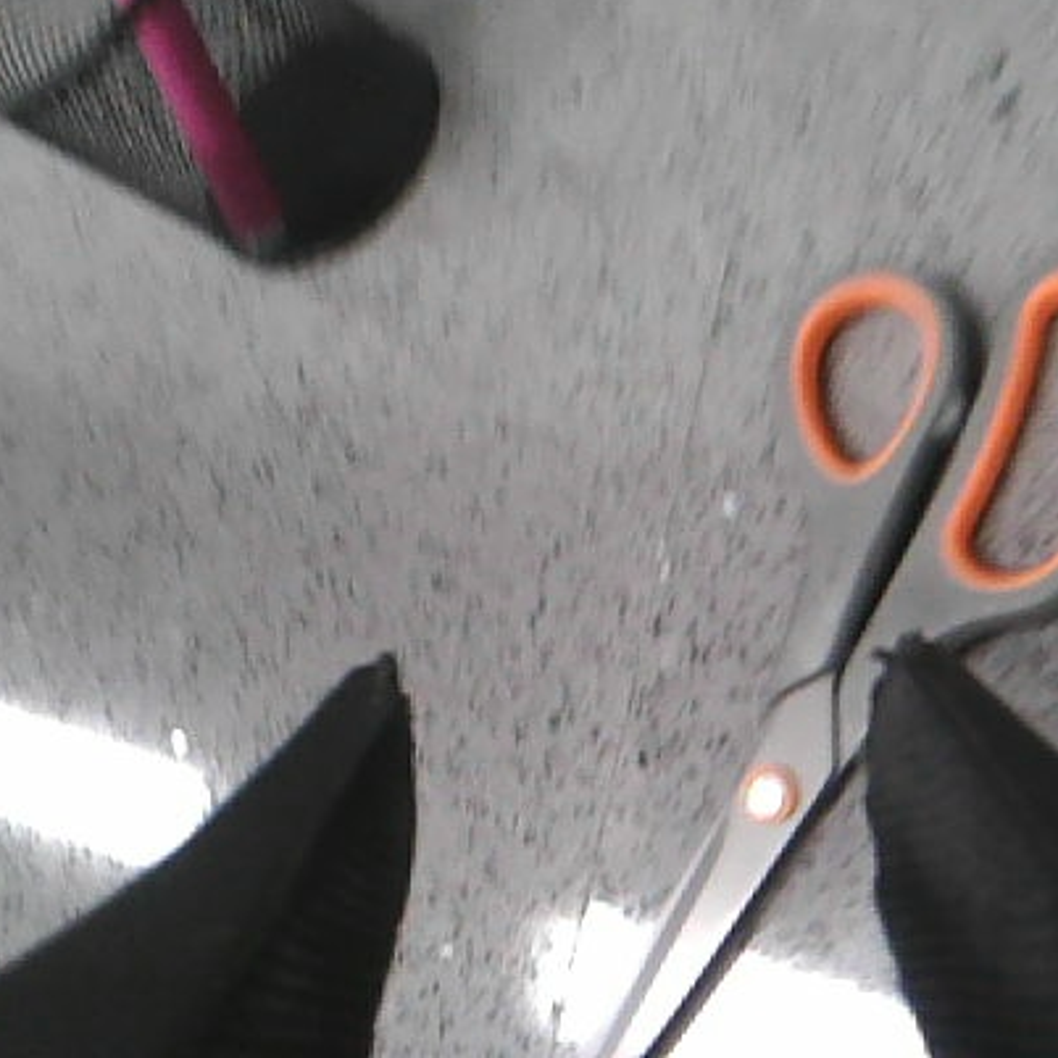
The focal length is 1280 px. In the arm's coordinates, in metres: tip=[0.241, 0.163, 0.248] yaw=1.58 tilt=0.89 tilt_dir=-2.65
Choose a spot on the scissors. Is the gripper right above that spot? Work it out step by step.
Scissors: pixel (893, 569)
Going straight down, the gripper lands at: (1045, 835)
Error right in the picture ≈ -0.020 m
Error up in the picture ≈ 0.048 m
Picture right, in the arm's axes = (cos(yaw), sin(yaw)) = (cos(1.58), sin(1.58)) = (-0.009, 1.000)
Picture up, in the arm's axes = (-sin(yaw), cos(yaw)) = (-1.000, -0.009)
Move = error right × picture right + error up × picture up = -0.020 × (-0.009, 1.000) + 0.048 × (-1.000, -0.009) = (-0.048, -0.020) m
New position = tip + move = (0.241, 0.163) + (-0.048, -0.020) = (0.193, 0.143) m
Length of the move = √((-0.048)² + (-0.020)²) = 0.052 m
Lined up (within 0.02 m)? 0.052 ≥ 0.02, so no
